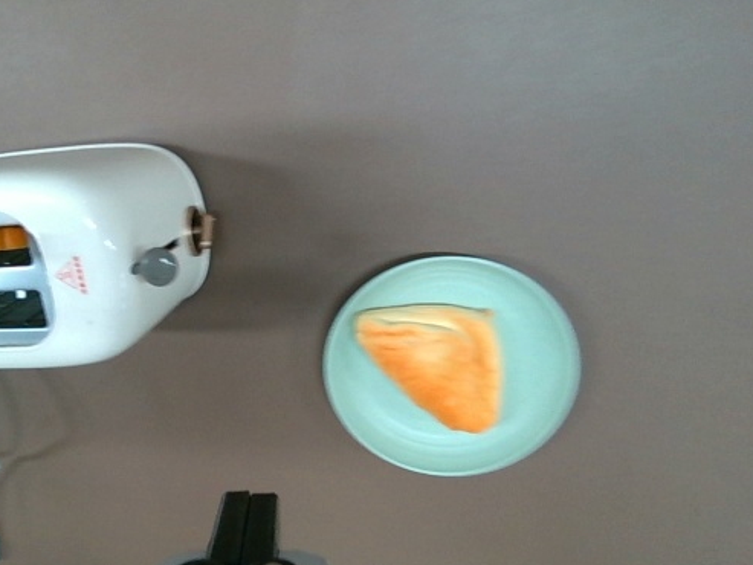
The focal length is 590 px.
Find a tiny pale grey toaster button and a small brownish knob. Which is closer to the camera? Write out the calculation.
Tiny pale grey toaster button: pixel (156, 264), depth ≈ 35.6 cm
Small brownish knob: pixel (202, 229), depth ≈ 45.8 cm
Depths: 35.6 < 45.8
Answer: tiny pale grey toaster button
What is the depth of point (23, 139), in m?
0.502
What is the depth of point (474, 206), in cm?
45.6
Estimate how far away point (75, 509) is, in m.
0.639
